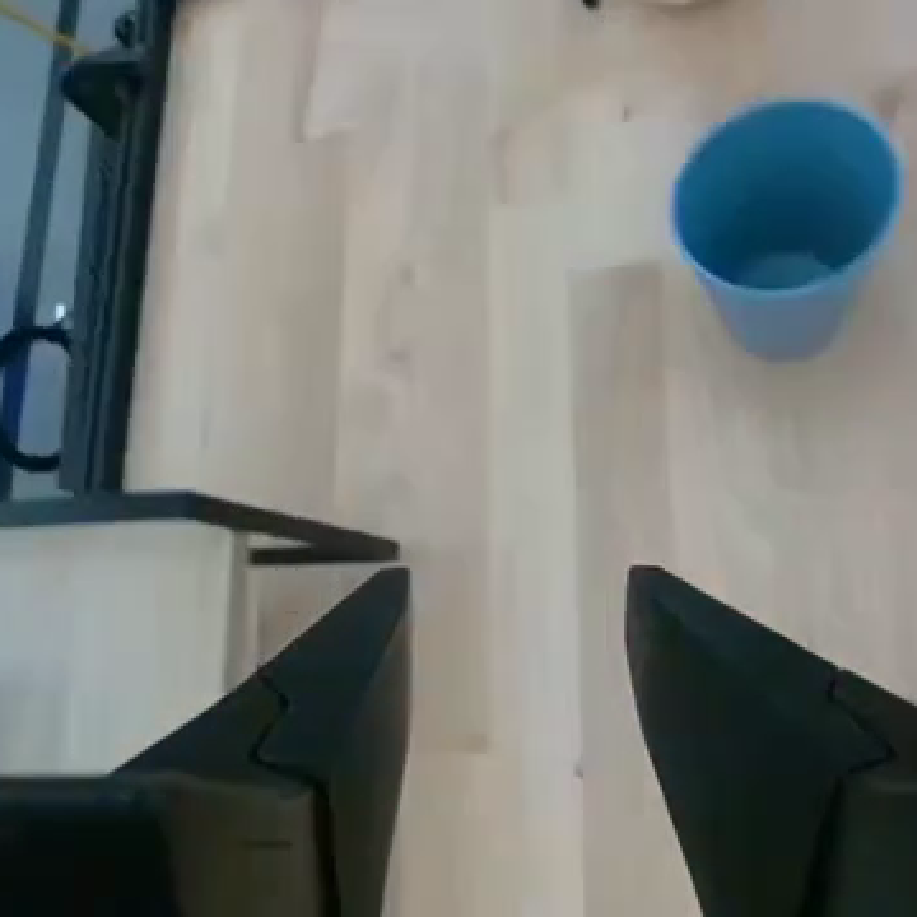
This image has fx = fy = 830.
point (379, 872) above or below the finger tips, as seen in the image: below
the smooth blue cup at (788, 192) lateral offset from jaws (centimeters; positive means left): -13.7
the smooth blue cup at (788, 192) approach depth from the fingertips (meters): 0.279
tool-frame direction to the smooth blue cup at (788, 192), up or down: up
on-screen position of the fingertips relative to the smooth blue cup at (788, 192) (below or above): below
